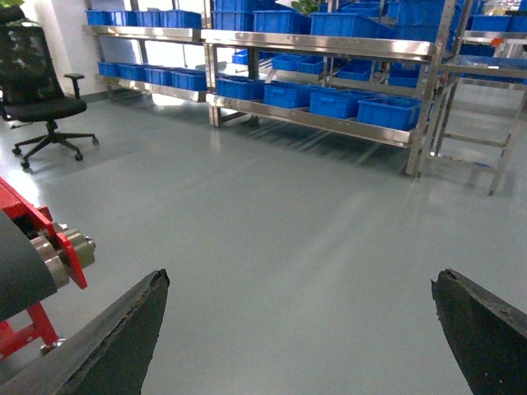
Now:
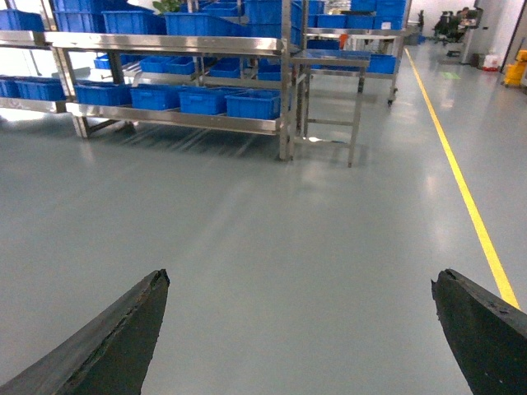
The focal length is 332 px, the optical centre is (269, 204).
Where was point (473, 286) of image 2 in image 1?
on the gripper
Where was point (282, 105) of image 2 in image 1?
[421, 116]
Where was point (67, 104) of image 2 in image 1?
[207, 95]
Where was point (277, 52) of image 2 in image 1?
[428, 57]
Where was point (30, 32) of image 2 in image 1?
[191, 29]
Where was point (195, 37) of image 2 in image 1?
[338, 37]
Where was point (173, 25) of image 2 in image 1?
[318, 25]
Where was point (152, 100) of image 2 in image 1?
[283, 98]
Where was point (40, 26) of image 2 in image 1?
[199, 24]
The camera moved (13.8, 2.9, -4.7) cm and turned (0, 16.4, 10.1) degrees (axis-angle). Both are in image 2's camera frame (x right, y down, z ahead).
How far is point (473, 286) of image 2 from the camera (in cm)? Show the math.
Same point in image 1: it moves with the camera, so can't triangulate
Depth ~ 9.7 cm
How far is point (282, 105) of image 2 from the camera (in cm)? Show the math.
Same point in image 1: (421, 116)
Lens distortion: small
Without the rotation = (421, 116) rotated by (0, -16.4, -10.1) degrees = (301, 107)
Parallax in x = 301 - 282 = 19 px
Pixels from centre = 301 - 269 = 32 px
Depth = (focal length * move right - pixels from centre * move ahead) / parallax = (332 * 13.8 - 32 * (-4.7)) / 19 = (4581.6 - (-150.4)) / 19 = 4732 / 19 = 249.1 cm
